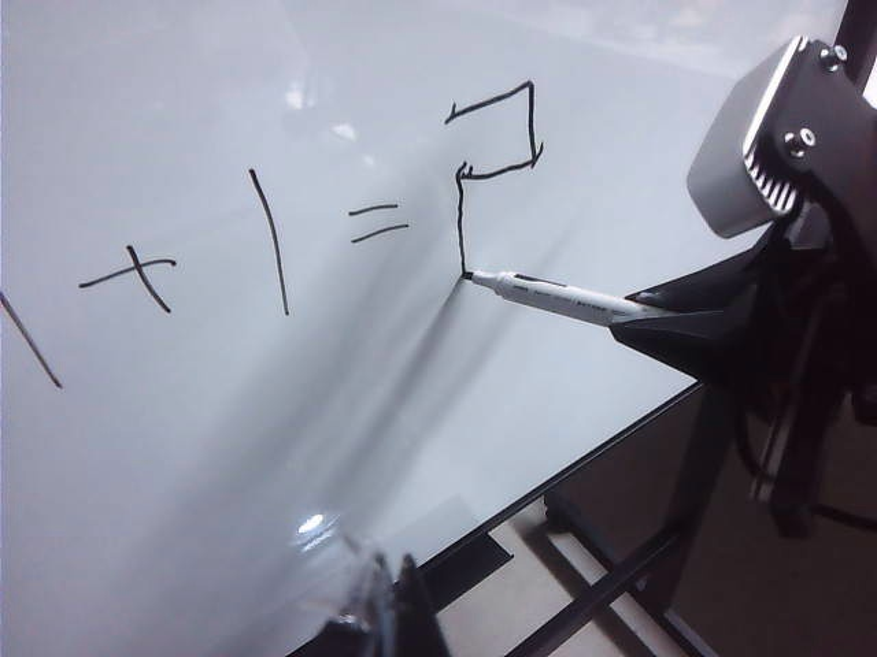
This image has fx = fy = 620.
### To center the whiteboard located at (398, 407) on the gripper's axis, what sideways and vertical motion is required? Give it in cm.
Left: 2.4 cm, down: 13.9 cm

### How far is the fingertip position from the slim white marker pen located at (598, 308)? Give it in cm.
Roughly 22.5 cm

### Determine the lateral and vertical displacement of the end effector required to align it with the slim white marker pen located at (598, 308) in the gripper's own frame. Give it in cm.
Right: 7.8 cm, down: 5.7 cm

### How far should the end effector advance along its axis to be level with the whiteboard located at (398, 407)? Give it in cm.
Roughly 23.5 cm

